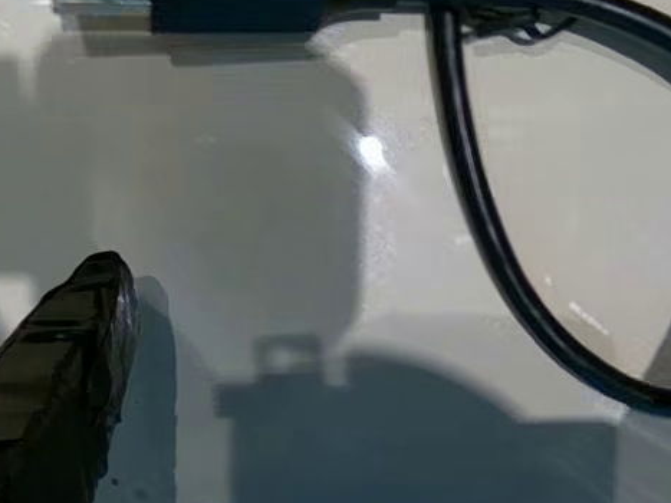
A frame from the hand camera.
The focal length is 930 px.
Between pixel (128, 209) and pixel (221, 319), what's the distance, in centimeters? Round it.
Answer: About 2 centimeters.
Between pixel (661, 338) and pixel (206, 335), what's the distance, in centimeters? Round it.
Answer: About 8 centimeters.
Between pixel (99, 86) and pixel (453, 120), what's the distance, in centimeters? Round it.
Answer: About 5 centimeters.
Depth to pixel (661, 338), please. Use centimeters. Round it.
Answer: About 15 centimeters.
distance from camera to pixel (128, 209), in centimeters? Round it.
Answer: About 14 centimeters.
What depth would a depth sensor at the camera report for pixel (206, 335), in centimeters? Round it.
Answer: About 14 centimeters.
